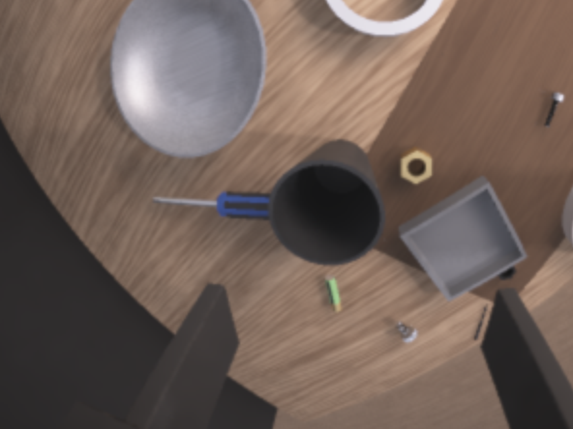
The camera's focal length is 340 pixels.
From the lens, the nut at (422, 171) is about 26.6 cm away.
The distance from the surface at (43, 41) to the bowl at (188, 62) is 24.4 cm.
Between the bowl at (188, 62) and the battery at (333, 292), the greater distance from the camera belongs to the battery.
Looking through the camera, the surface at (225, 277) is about 38.3 cm away.
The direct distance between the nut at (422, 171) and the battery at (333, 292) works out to 15.6 cm.
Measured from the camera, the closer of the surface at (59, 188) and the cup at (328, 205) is the cup at (328, 205).
